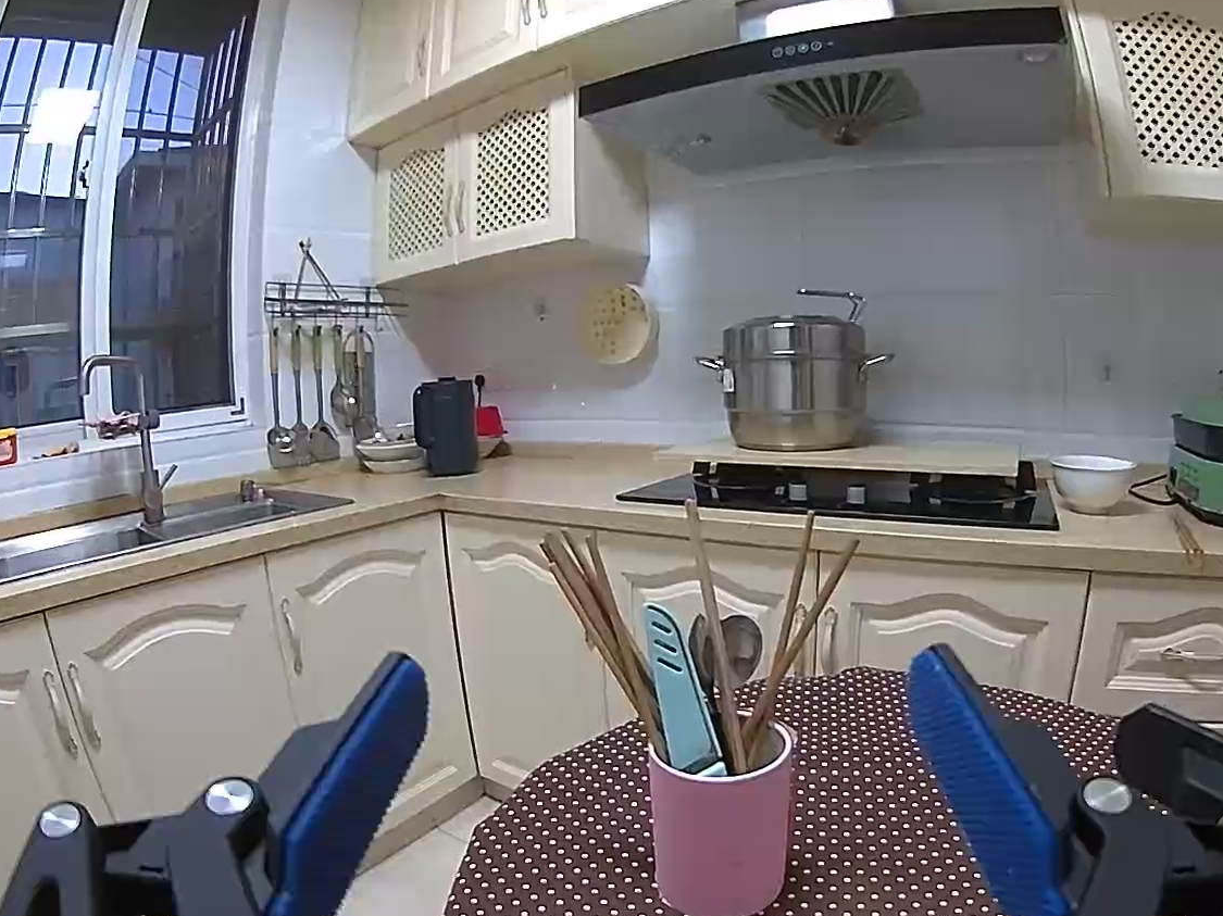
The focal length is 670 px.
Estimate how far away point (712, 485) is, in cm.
128.5
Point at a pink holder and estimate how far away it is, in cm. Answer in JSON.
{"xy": [722, 831], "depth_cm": 32.3}
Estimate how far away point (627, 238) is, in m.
1.590
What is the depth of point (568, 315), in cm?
183.7
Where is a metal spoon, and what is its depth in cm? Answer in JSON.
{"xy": [323, 443], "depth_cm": 166.0}
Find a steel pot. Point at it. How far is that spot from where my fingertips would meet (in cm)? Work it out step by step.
Where the fingertips would meet: at (663, 652), depth ≈ 13.1 cm
Steel pot: at (788, 371), depth ≈ 117.7 cm
Ahead = object depth - fingertip depth = 117.7 - 13.1 = 104.6 cm
Right of the fingertips ≈ 22.2 cm
Down from the fingertips ≈ -22.6 cm
Total distance = sqrt(ahead^2 + right^2 + down^2) = sqrt(104.6^2 + 22.2^2 + (-22.6)^2) = 109.3 cm
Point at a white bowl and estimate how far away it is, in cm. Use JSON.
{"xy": [1090, 482], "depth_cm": 90.9}
